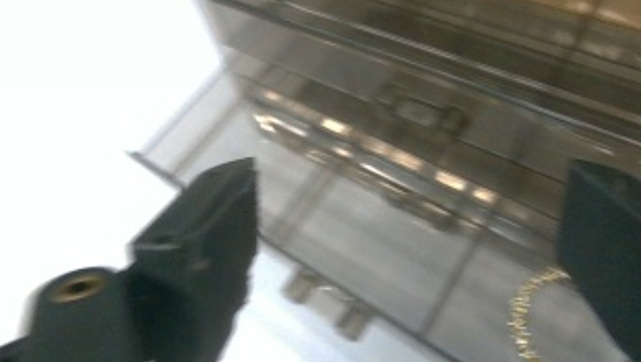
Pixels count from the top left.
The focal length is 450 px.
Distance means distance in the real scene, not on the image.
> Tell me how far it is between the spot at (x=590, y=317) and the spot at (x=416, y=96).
0.126 m
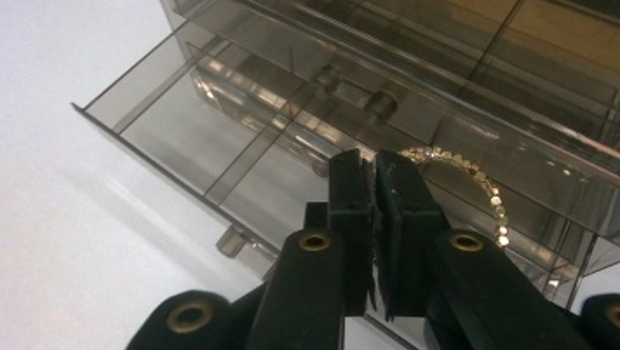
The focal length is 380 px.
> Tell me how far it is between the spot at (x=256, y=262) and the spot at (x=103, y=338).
0.097 m
